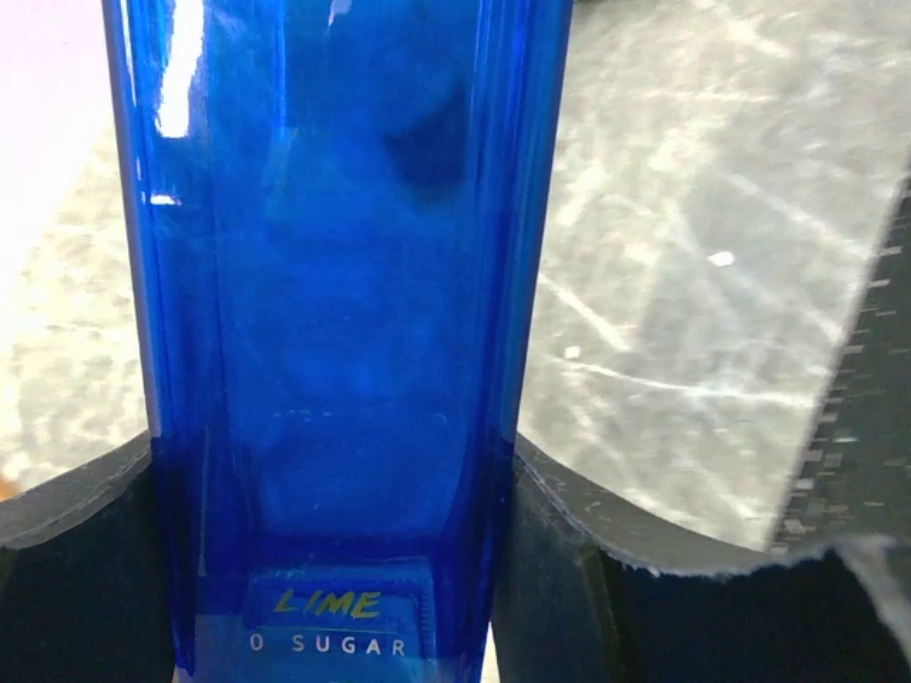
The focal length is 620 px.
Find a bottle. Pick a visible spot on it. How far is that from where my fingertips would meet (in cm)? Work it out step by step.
Where the fingertips would meet: pixel (344, 417), depth: about 14.9 cm
Bottle: pixel (335, 124), depth: about 9.5 cm
Forward = object depth - fingertip depth = 9.5 - 14.9 = -5.4 cm
Right of the fingertips: about 0.1 cm
Down from the fingertips: about -5.2 cm
Straight-line distance = sqrt(forward^2 + right^2 + down^2) = sqrt((-5.4)^2 + 0.1^2 + (-5.2)^2) = 7.5 cm
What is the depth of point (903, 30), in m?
0.379
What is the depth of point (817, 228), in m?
0.362
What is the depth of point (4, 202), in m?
0.632
